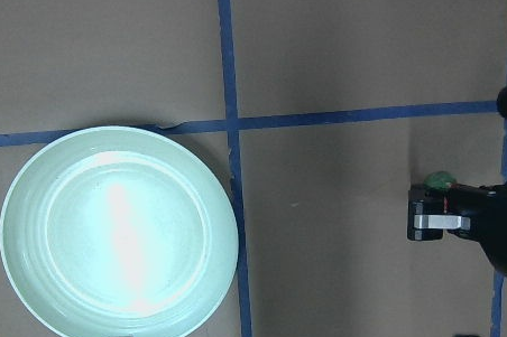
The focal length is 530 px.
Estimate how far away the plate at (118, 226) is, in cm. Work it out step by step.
True span ≈ 19.7 cm
Edges: (0, 238), (237, 238)
Span in the image = 237 - 0 = 237 px
Depth = focal length * true span / span in the image = 530 * 19.7 / 237 = 44.1 cm
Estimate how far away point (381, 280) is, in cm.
48.5
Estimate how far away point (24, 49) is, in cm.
41.9
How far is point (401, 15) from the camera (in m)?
0.425
